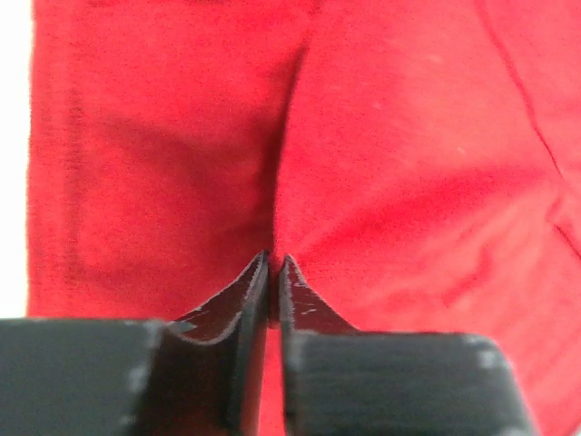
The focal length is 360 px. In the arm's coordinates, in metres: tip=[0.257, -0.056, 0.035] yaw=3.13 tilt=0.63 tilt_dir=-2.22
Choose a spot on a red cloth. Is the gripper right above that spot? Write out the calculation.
Red cloth: at (424, 120)
Where the gripper would land: (259, 242)
Error right in the image ≈ 0.085 m
Error up in the image ≈ 0.053 m
Image right, in the arm's axes = (cos(yaw), sin(yaw)) = (cos(3.13), sin(3.13)) = (-1.000, 0.012)
Image up, in the arm's axes = (-sin(yaw), cos(yaw)) = (-0.012, -1.000)
Move = error right × image right + error up × image up = 0.085 × (-1.000, 0.012) + 0.053 × (-0.012, -1.000) = (-0.086, -0.052) m
Target = tip + move = (0.257, -0.056) + (-0.086, -0.052) = (0.171, -0.108) m
Distance to move = √((-0.086)² + (-0.052)²) = 0.100 m
Lined up (within 0.02 m)? 0.100 ≥ 0.02, so no
